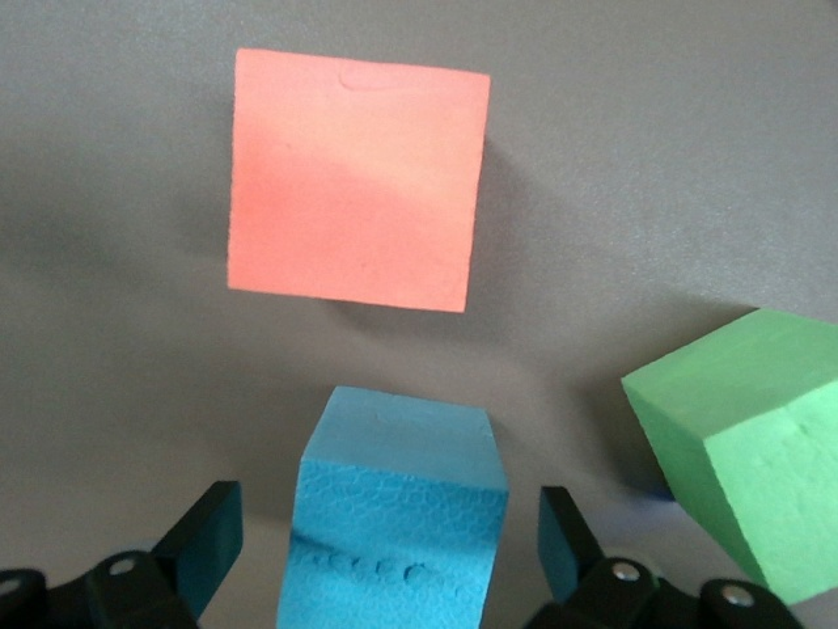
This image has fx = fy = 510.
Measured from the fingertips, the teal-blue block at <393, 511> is 30 mm away.
